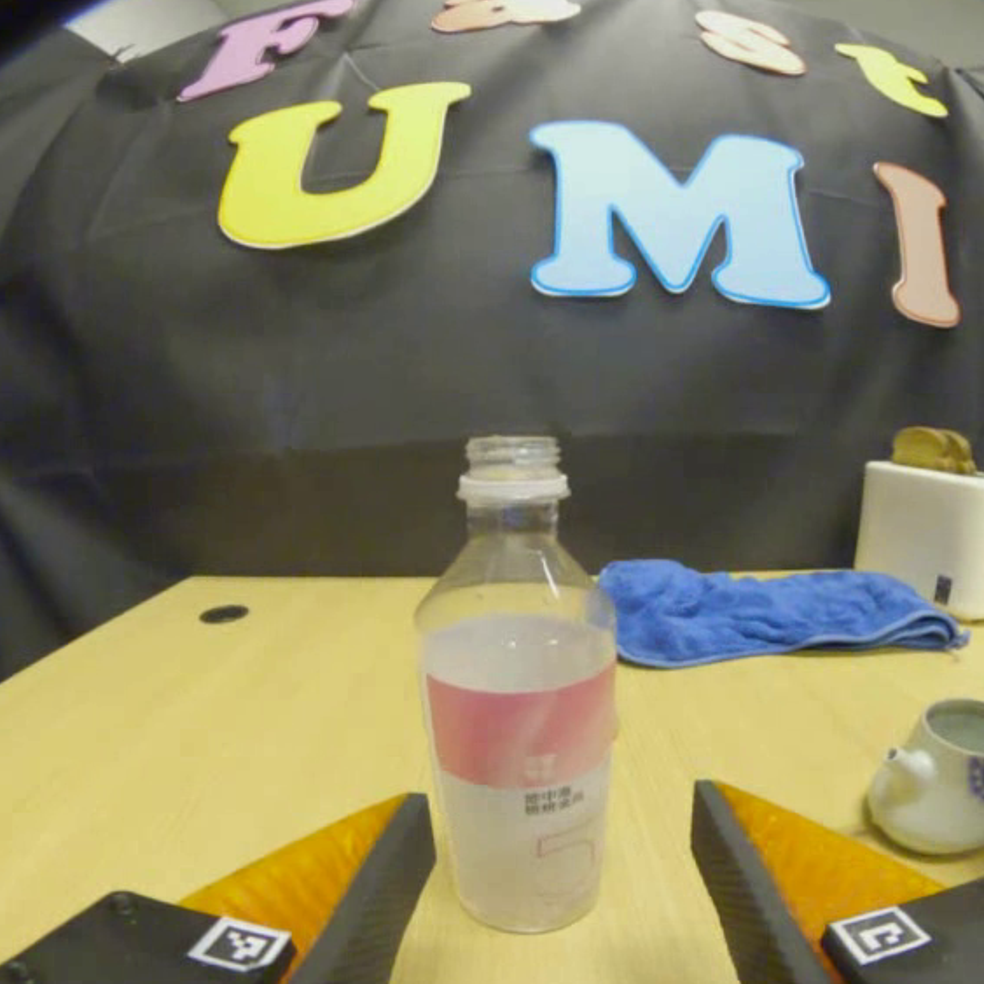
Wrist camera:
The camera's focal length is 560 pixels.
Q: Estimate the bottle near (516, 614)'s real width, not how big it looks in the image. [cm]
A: 5.5 cm
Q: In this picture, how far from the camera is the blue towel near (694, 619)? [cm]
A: 48.7 cm
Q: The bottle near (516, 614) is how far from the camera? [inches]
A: 5.8 in
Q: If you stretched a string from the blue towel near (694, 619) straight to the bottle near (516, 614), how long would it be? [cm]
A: 37.1 cm
